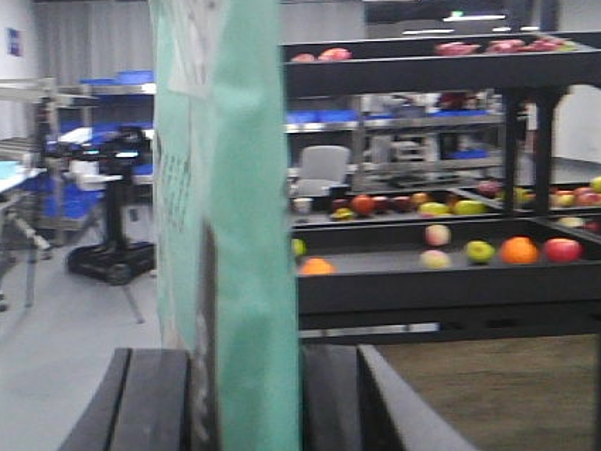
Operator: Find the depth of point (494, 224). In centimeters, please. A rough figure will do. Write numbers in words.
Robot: two hundred forty-three centimetres
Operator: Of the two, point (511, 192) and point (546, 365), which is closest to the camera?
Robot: point (546, 365)
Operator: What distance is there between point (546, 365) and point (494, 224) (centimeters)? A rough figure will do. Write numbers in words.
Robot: sixty-one centimetres
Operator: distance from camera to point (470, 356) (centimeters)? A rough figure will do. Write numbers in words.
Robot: one hundred ninety-one centimetres
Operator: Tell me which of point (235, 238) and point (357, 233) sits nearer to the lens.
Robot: point (235, 238)
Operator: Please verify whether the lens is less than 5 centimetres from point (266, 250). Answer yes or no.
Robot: no
